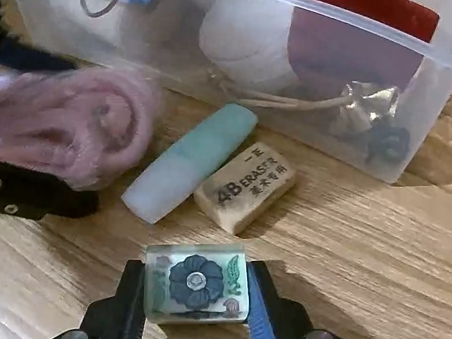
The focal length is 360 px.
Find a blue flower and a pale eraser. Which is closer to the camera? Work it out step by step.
Blue flower: at (197, 281), depth ≈ 11.8 cm
Pale eraser: at (257, 177), depth ≈ 14.5 cm
Compare the depths: 11.8 < 14.5
Closer to the camera: blue flower
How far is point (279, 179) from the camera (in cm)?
14.4
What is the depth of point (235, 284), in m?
0.118
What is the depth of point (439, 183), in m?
0.148
